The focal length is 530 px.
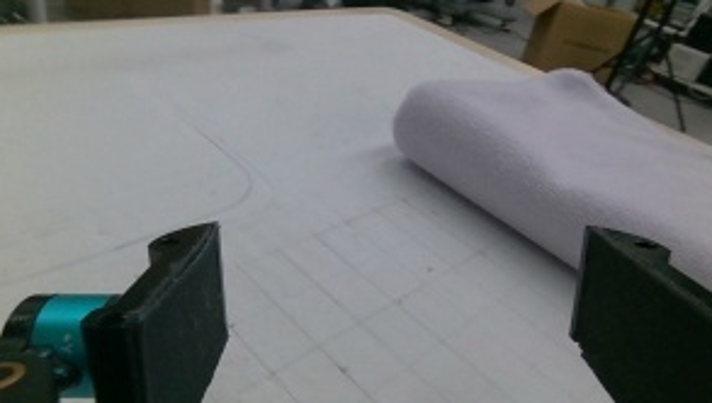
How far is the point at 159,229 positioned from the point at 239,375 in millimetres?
79

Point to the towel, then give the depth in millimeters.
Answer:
(611,171), 257 millimeters

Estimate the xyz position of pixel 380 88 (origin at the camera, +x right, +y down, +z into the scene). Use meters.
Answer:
(0.017, -0.082, 0.391)

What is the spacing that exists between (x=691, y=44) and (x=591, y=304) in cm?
351.4

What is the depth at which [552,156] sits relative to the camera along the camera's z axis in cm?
25.0

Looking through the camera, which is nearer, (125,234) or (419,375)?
(419,375)

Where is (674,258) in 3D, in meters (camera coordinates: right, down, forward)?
(0.125, 0.023, 0.207)

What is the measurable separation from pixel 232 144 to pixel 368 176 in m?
0.074

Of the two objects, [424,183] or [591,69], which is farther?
[591,69]

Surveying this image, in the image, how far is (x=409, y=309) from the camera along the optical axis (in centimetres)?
20.1

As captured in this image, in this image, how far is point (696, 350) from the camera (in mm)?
70

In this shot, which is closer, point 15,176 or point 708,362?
point 708,362

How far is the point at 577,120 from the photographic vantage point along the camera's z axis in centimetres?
32.4

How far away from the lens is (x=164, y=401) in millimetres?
70

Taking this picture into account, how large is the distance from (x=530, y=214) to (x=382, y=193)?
0.237ft

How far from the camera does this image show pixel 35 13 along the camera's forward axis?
170.9 cm

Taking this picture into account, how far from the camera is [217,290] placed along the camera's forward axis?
0.308 ft

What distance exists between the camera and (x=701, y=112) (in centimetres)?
278.2
